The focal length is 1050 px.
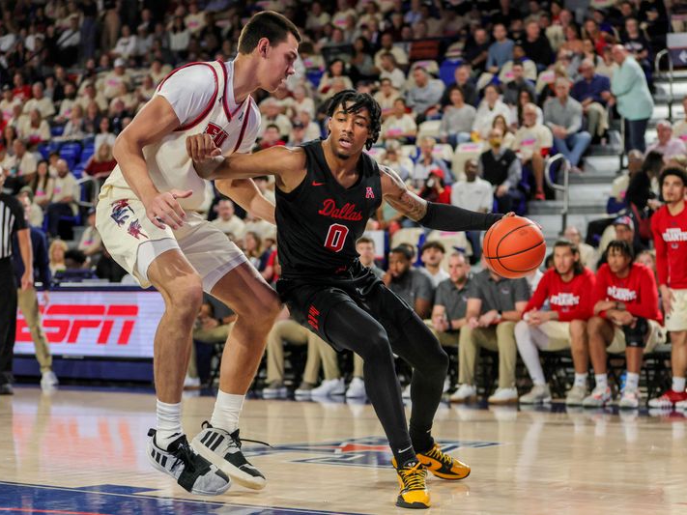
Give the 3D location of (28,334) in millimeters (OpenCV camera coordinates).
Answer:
(-3610, 886, 12043)

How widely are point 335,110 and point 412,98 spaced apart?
11.0 meters

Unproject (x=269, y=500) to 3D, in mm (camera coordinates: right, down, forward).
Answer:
(-298, 971, 4204)

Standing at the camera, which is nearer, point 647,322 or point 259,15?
point 259,15

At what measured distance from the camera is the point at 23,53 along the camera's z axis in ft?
72.7

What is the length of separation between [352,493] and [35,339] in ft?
24.6

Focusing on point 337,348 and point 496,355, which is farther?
point 496,355

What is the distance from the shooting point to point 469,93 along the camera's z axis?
14635 mm

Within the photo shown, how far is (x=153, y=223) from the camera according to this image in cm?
434

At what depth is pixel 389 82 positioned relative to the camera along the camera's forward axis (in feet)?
50.3

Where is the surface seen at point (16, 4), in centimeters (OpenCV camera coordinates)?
(-740, -574, 2381)

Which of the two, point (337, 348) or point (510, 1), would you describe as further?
point (510, 1)

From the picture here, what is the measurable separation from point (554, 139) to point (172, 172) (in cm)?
942

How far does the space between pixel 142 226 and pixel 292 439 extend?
236 centimetres

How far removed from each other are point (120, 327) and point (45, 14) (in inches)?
538

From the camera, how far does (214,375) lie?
450 inches

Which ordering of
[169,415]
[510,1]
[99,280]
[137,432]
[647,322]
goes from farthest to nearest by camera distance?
[510,1] > [99,280] > [647,322] > [137,432] > [169,415]

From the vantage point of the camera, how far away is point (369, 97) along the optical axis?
466 cm

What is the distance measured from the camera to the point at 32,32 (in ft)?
74.0

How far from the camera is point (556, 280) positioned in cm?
957

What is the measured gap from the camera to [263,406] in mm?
9026

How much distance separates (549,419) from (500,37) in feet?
28.7

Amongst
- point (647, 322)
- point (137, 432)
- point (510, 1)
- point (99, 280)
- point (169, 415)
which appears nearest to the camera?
point (169, 415)
